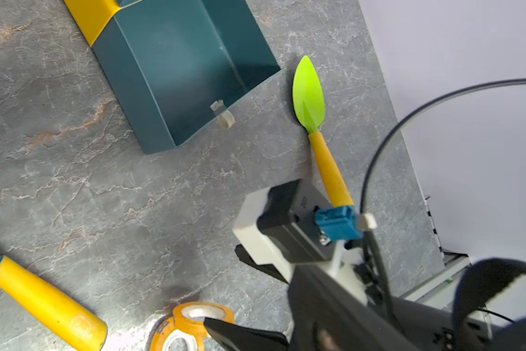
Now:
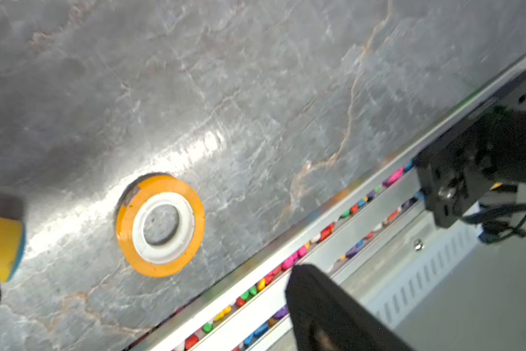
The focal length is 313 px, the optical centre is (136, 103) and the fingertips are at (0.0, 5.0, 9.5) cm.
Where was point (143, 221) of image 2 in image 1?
[167, 347]
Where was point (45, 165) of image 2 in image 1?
[118, 288]
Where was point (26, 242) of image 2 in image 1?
[107, 336]
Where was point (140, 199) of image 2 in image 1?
[168, 330]
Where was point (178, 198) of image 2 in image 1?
[189, 336]
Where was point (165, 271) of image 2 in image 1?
out of view
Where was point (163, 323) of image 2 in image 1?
out of view
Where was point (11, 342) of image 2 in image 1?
out of view
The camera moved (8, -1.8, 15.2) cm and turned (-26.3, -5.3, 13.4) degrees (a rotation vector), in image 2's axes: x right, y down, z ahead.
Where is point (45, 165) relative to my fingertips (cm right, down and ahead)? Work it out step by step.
In image 1: (118, 288)
Lens distortion: small
Corrected for the turn = (118, 288) rotated by (26.3, 5.3, -13.4) degrees = (170, 124)
Shift in x = 170 - 45 = 125 px
Pixels from centre = 170 - 136 = 34 px
Depth = (focal length * move right - pixels from centre * move ahead) / shift = (313 * 8 - 34 * 15.2) / 125 = (2504 - 516.8) / 125 = 1987.2 / 125 = 15.9 cm
Right of the camera ~ -4.6 cm
Down from the camera ~ 2.9 cm
Offset = (right, down, depth) - fingertips = (-4.6, 2.9, 15.9) - (0.0, 5.0, 9.5) = (-4.6, -2.1, 6.4) cm
Between the fingers? no
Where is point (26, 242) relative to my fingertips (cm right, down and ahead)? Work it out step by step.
In image 1: (107, 336)
Lens distortion: small
Corrected for the turn = (107, 336) rotated by (26.3, 5.3, -13.4) degrees = (169, 159)
Shift in x = 169 - 26 = 143 px
Pixels from centre = 169 - 136 = 33 px
Depth = (focal length * move right - pixels from centre * move ahead) / shift = (313 * 8 - 33 * 15.2) / 143 = (2504 - 501.6) / 143 = 2002.4 / 143 = 14.0 cm
Right of the camera ~ -5.0 cm
Down from the camera ~ 5.8 cm
Offset = (right, down, depth) - fingertips = (-5.0, 5.8, 14.0) - (0.0, 5.0, 9.5) = (-5.0, 0.8, 4.5) cm
Between the fingers? no
